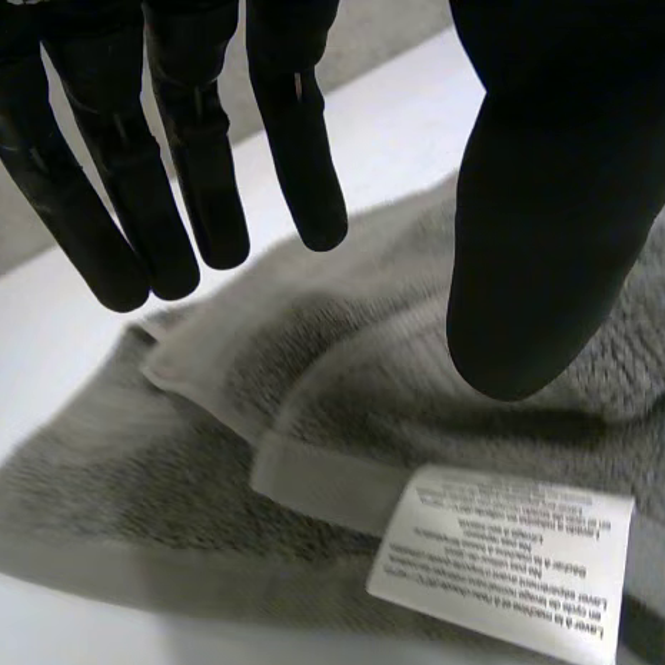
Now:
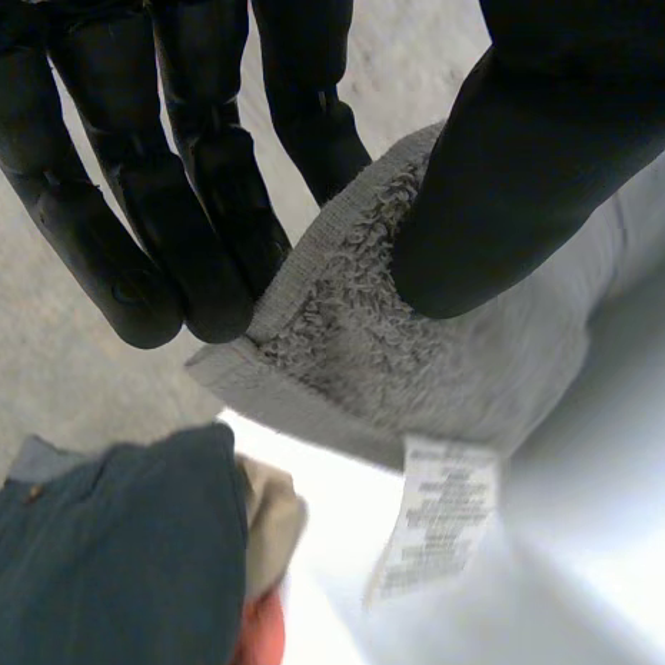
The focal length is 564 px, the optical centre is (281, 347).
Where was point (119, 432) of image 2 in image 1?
out of view
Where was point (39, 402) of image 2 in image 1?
out of view
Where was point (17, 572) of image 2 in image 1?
out of view
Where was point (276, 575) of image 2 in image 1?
out of view
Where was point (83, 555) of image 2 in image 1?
out of view
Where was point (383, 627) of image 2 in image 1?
out of view
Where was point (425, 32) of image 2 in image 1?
out of view
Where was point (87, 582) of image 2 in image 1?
out of view
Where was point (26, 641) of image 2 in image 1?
out of view
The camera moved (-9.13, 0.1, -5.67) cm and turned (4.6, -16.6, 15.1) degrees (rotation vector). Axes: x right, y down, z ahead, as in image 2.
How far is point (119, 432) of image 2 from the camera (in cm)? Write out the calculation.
Same point in image 1: out of view, so can't triangulate
Depth by eye ≈ 66.9 cm
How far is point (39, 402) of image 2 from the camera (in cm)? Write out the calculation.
Same point in image 1: out of view, so can't triangulate
Depth by eye ≈ 61.5 cm
